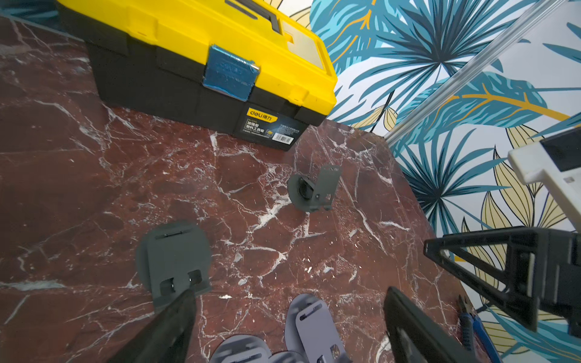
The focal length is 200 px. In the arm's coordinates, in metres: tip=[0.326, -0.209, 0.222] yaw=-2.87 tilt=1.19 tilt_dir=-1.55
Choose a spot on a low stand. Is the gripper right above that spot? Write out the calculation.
Low stand: pixel (173, 251)
Where the gripper would land: (195, 326)
Offset right in the picture ≈ -0.047 m
Offset up in the picture ≈ 0.069 m
Picture right, in the arm's axes = (cos(yaw), sin(yaw)) = (cos(-2.87), sin(-2.87)) = (-0.963, -0.268)
Picture up, in the arm's axes = (-sin(yaw), cos(yaw)) = (0.268, -0.963)
Move = offset right * picture right + offset up * picture up = -0.047 * (-0.963, -0.268) + 0.069 * (0.268, -0.963) = (0.064, -0.054) m
Target = tip + move = (0.326, -0.209) + (0.064, -0.054) = (0.390, -0.263) m
Distance to move = sqrt(0.064^2 + (-0.054)^2) = 0.084 m
Lined up (within 0.02 m)? 0.084 >= 0.02, so no
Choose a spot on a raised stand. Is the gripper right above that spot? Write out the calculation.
Raised stand: pixel (327, 185)
Where the gripper would land: (195, 326)
Offset right in the picture ≈ 0.166 m
Offset up in the picture ≈ 0.208 m
Picture right, in the arm's axes = (cos(yaw), sin(yaw)) = (cos(-2.87), sin(-2.87)) = (-0.963, -0.268)
Picture up, in the arm's axes = (-sin(yaw), cos(yaw)) = (0.268, -0.963)
Move = offset right * picture right + offset up * picture up = 0.166 * (-0.963, -0.268) + 0.208 * (0.268, -0.963) = (-0.104, -0.245) m
Target = tip + move = (0.326, -0.209) + (-0.104, -0.245) = (0.222, -0.454) m
Distance to move = sqrt((-0.104)^2 + (-0.245)^2) = 0.266 m
Lined up (within 0.02 m)? 0.266 >= 0.02, so no
